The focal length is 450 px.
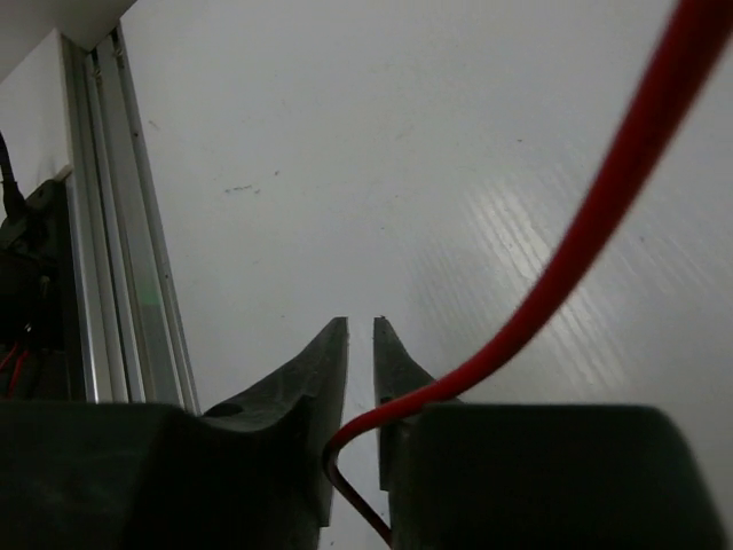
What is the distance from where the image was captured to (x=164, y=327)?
27.0 centimetres

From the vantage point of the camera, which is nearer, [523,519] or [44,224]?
[523,519]

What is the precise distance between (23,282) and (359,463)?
256mm

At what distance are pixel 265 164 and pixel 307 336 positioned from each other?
0.354ft

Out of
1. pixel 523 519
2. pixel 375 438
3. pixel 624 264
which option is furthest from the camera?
pixel 375 438

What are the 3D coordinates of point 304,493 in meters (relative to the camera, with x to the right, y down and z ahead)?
(-0.012, 0.035, 0.071)

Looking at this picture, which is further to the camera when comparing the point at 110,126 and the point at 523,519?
the point at 110,126

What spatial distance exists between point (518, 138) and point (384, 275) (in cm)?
8.3

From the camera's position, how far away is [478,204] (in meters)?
0.191

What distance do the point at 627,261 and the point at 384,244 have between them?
9.9 centimetres

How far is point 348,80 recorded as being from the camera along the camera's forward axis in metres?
0.247

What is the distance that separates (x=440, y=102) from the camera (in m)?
0.215

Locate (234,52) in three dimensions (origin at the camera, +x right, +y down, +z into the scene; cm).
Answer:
(-9.7, -14.9, 30.4)

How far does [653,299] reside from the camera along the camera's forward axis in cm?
15.2

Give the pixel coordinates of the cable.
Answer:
(596, 218)

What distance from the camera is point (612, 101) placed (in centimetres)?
17.8

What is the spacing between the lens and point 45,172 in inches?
14.33

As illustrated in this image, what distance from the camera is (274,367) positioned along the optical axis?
21.6 centimetres
